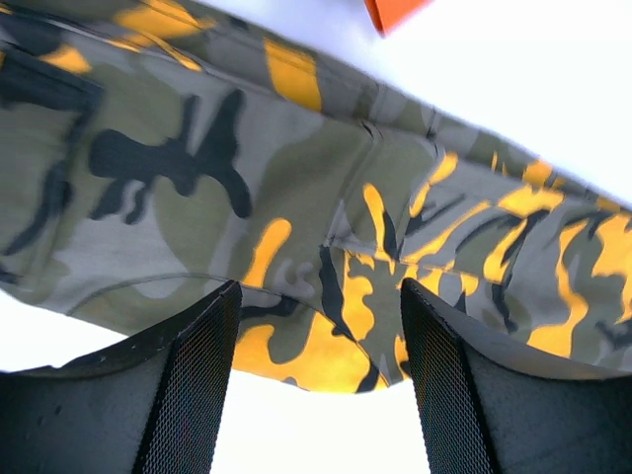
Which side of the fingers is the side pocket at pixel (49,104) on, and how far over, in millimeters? 153 millimeters left
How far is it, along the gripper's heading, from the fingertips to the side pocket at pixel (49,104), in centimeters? 11.8 centimeters
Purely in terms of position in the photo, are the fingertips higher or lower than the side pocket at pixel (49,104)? lower
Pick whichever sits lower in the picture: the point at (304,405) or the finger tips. the point at (304,405)
